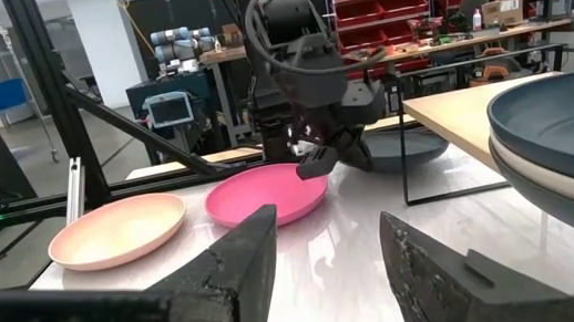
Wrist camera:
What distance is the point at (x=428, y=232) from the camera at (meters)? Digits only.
0.43
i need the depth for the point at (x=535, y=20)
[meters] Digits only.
3.17
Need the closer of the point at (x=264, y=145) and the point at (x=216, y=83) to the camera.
point at (x=264, y=145)
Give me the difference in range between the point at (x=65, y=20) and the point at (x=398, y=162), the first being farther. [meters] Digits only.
3.84
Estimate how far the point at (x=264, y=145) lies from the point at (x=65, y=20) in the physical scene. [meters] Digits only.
4.87
